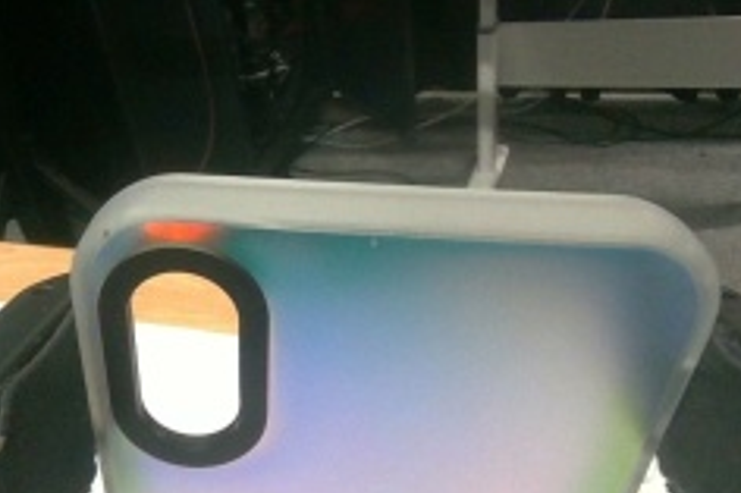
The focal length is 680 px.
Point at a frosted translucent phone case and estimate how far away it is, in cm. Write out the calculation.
Location: (475, 325)
Endpoints: (92, 412), (670, 412)
Size in pixels = 670 - 92 = 578 px
Actual size: about 6.4 cm
Distance = focal length * actual size / size in pixels = 680 * 6.4 / 578 = 7.5 cm
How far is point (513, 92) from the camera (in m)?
2.102
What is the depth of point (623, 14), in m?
1.634
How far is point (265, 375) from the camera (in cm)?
7.3
